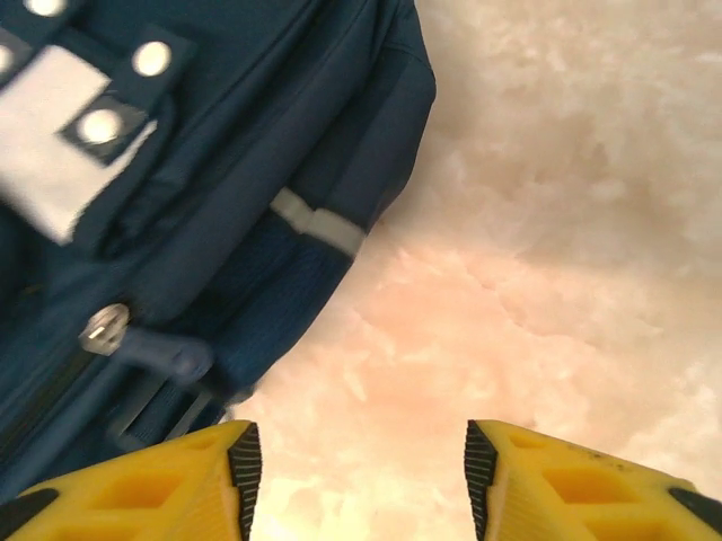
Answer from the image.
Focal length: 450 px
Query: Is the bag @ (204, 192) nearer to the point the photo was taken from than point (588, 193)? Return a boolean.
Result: True
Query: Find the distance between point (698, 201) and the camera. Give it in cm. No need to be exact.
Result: 23 cm.
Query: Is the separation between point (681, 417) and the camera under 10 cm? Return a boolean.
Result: False
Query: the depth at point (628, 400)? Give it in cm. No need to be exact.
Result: 21 cm.
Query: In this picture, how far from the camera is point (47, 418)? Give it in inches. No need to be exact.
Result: 6 in.
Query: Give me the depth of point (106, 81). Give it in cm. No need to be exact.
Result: 17 cm.
